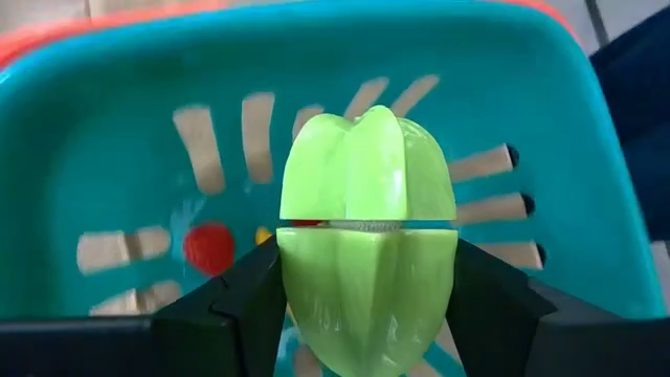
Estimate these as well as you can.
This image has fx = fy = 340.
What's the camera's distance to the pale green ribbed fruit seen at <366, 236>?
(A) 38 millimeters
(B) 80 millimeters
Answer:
B
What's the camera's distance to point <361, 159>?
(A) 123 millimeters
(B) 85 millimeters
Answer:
B
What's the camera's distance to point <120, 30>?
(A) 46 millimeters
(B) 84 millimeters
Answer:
B
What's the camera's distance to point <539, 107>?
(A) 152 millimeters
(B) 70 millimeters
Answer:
A
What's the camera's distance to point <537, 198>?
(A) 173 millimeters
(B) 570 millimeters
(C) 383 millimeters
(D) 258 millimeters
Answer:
A
